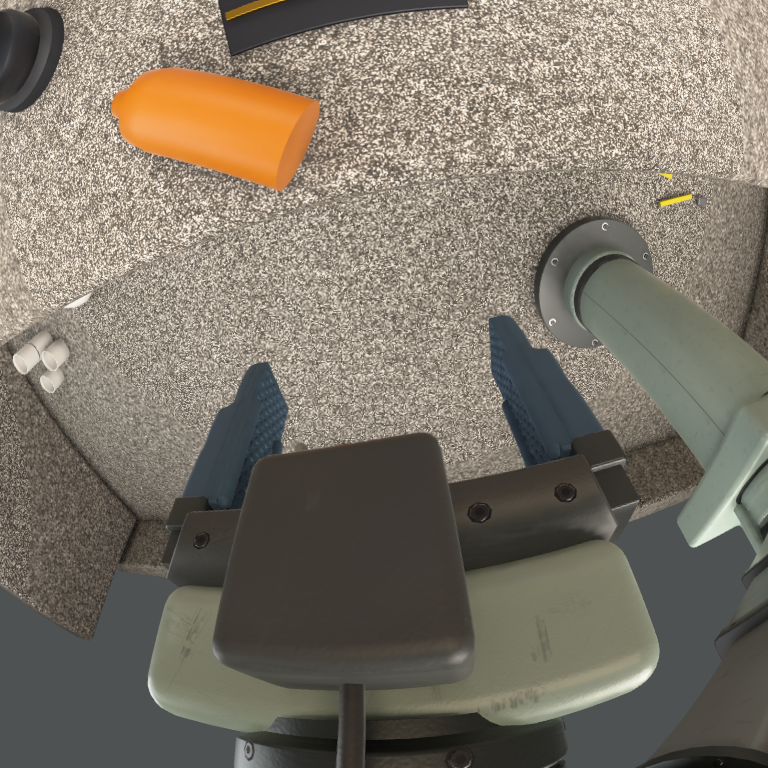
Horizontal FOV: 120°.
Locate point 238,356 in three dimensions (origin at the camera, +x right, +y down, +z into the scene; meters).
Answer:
(-0.518, -0.098, 1.236)

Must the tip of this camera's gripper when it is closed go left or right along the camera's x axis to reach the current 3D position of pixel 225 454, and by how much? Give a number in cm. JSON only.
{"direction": "left", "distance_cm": 5.0}

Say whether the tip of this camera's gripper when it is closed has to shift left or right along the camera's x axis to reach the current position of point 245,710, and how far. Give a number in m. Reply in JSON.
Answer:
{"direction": "left", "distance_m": 0.022}

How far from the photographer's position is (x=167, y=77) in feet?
0.48

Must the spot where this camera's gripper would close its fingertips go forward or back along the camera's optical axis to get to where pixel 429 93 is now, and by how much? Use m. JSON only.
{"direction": "forward", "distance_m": 0.051}

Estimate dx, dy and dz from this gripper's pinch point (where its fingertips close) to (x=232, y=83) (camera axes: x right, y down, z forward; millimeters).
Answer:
(-94, -180, 3)

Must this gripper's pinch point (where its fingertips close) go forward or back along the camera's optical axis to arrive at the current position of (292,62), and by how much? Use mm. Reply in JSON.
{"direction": "forward", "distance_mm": 32}

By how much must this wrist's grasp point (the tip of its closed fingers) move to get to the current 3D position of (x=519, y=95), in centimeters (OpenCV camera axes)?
(10.5, -21.3, 4.9)

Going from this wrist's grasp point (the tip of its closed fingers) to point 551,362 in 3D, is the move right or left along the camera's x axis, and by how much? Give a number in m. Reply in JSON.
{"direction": "right", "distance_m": 0.056}

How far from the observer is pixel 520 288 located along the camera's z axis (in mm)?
1116

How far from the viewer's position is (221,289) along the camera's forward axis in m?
1.08

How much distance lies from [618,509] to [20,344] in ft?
6.84

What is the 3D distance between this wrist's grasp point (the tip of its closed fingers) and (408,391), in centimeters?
119.5

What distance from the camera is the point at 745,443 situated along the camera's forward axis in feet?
1.27

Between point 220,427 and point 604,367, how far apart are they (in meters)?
1.53

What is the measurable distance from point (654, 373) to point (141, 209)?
0.94 meters

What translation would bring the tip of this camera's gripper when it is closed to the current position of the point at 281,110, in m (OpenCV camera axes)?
(-0.059, -0.153, 0.010)

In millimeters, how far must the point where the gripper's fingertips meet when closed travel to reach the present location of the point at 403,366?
1129

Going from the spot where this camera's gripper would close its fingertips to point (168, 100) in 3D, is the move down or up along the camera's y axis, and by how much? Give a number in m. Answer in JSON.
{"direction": "up", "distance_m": 0.168}

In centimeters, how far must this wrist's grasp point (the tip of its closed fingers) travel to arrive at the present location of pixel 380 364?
112.0
